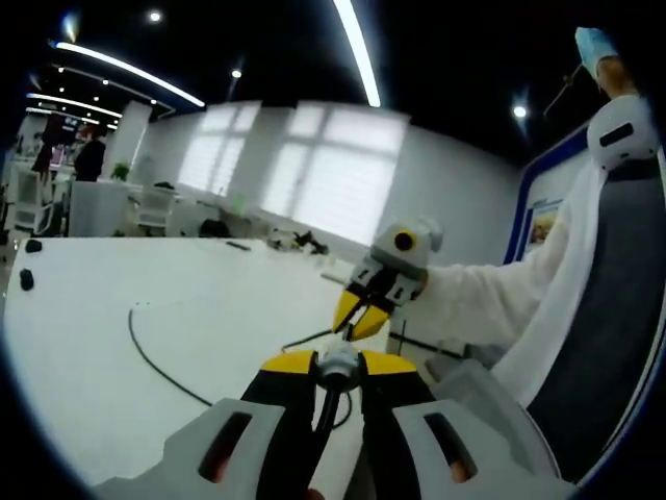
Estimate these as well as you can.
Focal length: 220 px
### Pixel [278, 307] vs pixel [173, 213]: is the first one nearer the camera?
yes

### hey which is further back, pixel [321, 160] or pixel [475, 250]
pixel [321, 160]

### the depth at pixel [251, 398]? Answer in metres.
0.06 meters

### Please estimate how far pixel [229, 141] lies from pixel [173, 213]. Answer in metres.
1.48 meters

### Estimate the distance between the camera and pixel [229, 141]. Answer in metres.
2.94 meters

### How long would a straight line from pixel [321, 160] to pixel [475, 250] be? Answer in metres.
2.14 meters

### Does pixel [367, 183] lie beyond 4 meters of the camera?
no

